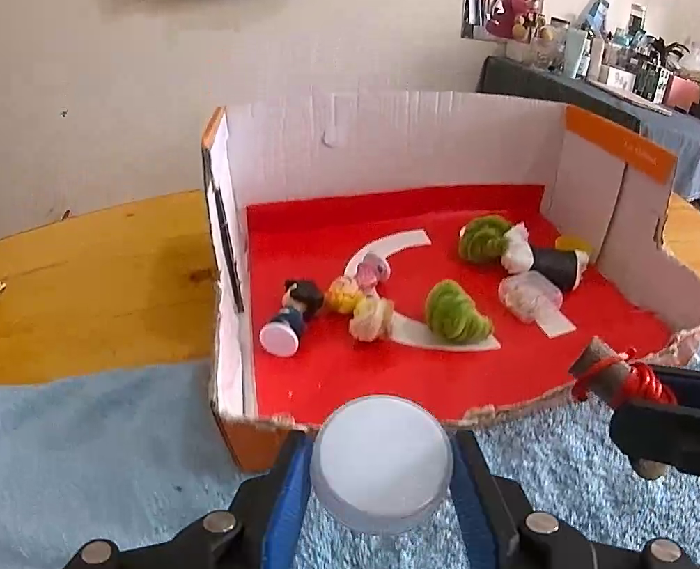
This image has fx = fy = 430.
camera to the wooden table located at column 66, row 297 distance pls
[A] 54.6 cm
[B] 29.3 cm
B
Report the depth value at the small doll located at column 292, row 315.
[A] 14.9 cm
[B] 23.0 cm
B
in the picture how much farther away the blue towel located at column 52, row 464 is than the round white-lidded jar located at column 379, row 471
[A] 3.6 cm
[B] 13.1 cm
[C] 6.9 cm
C
Report the depth value at the surface at column 154, row 473.
[A] 33.9 cm
[B] 17.3 cm
B
Looking at this photo, is the surface at column 344, row 556 or the surface at column 12, row 292 farther from where the picture was taken?
[A] the surface at column 12, row 292
[B] the surface at column 344, row 556
A
The surface at column 288, row 287 is how far from the camera?
[A] 43.1 cm
[B] 25.7 cm
B
Which is at less depth: the surface at column 244, row 287 or the surface at column 391, row 58?
[A] the surface at column 391, row 58
[B] the surface at column 244, row 287
B
